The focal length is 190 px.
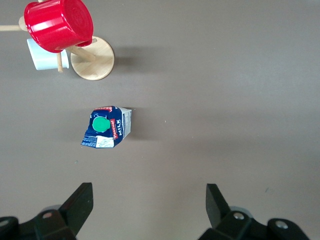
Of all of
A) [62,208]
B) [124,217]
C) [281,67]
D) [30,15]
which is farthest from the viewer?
[124,217]

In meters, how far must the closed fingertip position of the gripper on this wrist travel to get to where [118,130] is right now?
0.304

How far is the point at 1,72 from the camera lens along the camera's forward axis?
0.573m

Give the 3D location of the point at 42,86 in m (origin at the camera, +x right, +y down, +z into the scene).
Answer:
(-0.359, -0.107, 0.580)

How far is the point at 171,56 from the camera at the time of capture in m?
0.571

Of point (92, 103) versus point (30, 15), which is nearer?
point (30, 15)

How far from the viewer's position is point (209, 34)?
0.563 m

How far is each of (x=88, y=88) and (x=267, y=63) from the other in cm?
54.2

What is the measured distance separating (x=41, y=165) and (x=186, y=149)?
466mm

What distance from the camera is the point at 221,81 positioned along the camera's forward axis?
0.582 meters

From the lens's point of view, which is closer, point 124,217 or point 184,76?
point 184,76

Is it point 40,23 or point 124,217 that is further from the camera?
point 124,217

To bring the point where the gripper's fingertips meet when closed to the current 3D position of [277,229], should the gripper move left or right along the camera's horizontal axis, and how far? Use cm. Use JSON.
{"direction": "right", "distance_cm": 6.6}

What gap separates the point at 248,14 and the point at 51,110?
0.650 meters

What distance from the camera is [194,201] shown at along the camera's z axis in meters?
0.636

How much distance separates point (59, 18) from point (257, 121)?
0.569m

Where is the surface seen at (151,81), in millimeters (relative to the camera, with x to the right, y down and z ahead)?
(-31, -119, 581)

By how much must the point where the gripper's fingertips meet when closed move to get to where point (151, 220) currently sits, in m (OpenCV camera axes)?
(-0.024, 0.266, 0.481)

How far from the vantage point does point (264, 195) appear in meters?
0.635

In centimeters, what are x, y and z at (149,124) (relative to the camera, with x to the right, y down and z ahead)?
(-4.0, 0.8, 59.9)

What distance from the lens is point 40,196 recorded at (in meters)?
0.630

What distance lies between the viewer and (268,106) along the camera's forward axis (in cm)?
59.3

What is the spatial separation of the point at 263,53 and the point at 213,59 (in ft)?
0.497

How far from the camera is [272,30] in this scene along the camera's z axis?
1.845 ft

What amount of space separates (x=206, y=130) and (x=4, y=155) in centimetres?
64.3

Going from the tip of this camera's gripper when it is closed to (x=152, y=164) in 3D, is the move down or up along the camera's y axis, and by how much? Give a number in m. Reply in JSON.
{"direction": "down", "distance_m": 0.073}

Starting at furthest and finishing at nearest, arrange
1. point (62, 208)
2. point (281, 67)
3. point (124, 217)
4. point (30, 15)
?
point (124, 217), point (281, 67), point (30, 15), point (62, 208)
